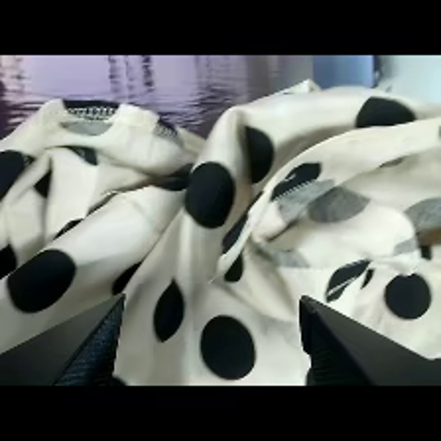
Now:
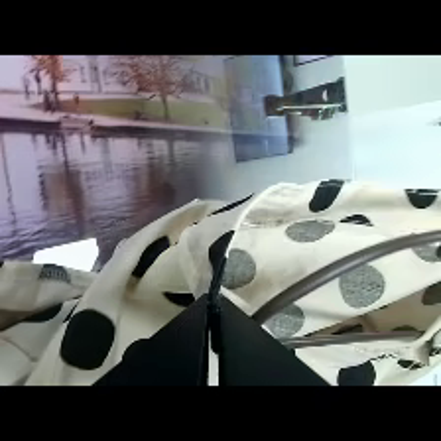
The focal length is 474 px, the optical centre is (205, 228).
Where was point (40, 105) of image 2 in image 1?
out of view
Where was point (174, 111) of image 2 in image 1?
out of view
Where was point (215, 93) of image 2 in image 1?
out of view
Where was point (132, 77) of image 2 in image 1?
out of view
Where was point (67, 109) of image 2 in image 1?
out of view
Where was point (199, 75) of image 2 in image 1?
out of view
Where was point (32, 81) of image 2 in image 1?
out of view
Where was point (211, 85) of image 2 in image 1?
out of view
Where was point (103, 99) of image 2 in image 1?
out of view
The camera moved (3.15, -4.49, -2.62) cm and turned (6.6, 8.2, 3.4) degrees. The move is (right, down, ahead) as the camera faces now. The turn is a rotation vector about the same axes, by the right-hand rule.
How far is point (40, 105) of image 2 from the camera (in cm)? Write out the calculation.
Match in image 1: out of view, so can't triangulate
Depth by eye ≈ 30.9 cm
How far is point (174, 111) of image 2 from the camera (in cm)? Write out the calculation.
Match in image 1: out of view, so can't triangulate
Depth by eye ≈ 44.1 cm
